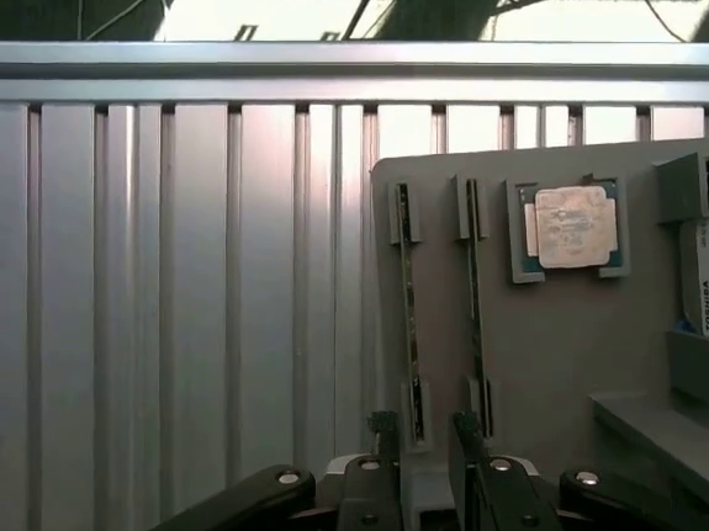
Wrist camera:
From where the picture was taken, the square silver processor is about 0.260 m away.
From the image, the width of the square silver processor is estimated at 0.049 m.
